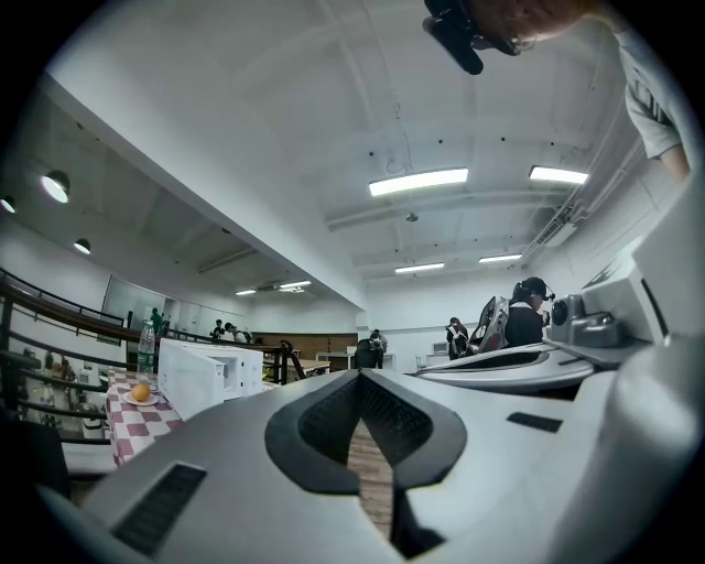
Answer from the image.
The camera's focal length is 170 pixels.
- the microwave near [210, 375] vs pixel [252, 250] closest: microwave near [210, 375]
